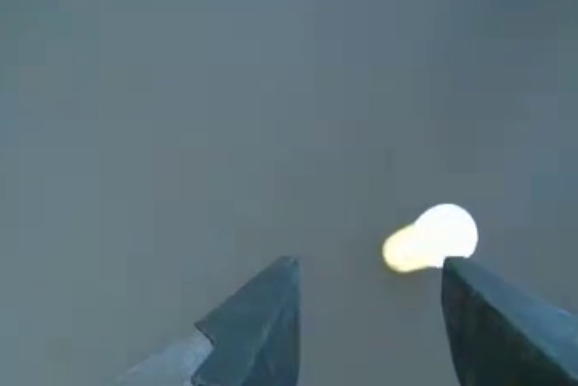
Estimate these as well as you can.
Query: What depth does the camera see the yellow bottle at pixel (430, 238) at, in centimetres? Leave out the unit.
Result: 24.3
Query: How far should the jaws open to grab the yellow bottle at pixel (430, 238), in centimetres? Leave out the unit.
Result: 2.6
